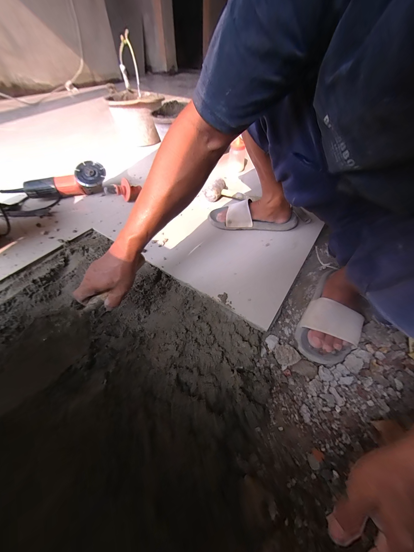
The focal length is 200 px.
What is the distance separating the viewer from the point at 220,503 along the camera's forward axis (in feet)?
0.895

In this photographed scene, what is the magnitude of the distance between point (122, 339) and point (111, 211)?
0.481 m

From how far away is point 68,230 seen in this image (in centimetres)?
61.0

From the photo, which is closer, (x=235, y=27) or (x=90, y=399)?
(x=235, y=27)

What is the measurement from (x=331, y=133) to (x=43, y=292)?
622 mm

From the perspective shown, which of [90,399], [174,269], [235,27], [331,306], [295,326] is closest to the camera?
[235,27]

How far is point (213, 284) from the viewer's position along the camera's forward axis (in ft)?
1.610

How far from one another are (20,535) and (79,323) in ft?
0.837

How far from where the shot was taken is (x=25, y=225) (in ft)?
2.084

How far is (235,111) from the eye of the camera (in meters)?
0.222

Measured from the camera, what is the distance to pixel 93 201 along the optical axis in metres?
0.732

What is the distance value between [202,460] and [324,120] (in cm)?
47.9

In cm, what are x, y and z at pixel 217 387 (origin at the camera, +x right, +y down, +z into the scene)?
(1.9, 19.8, 35.2)

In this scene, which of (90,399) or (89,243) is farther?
(89,243)

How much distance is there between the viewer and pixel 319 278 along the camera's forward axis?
540mm

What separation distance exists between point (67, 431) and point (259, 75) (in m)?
0.531

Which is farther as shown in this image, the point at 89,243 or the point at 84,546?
the point at 89,243

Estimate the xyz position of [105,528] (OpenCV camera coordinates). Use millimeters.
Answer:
(-128, 321, 252)

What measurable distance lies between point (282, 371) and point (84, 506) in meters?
0.359

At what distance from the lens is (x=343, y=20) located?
0.495ft

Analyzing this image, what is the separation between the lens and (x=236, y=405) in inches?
13.80

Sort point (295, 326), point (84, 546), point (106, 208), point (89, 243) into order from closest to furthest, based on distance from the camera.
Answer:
point (84, 546) < point (295, 326) < point (89, 243) < point (106, 208)

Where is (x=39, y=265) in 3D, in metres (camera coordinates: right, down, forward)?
(-0.450, -0.029, 0.532)
